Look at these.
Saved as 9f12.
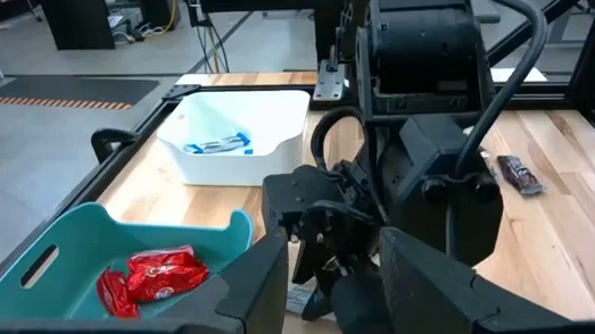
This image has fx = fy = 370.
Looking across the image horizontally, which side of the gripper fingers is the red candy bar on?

left

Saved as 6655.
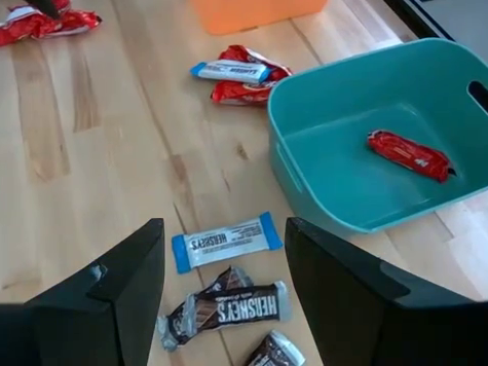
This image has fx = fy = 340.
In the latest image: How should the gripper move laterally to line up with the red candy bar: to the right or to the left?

right

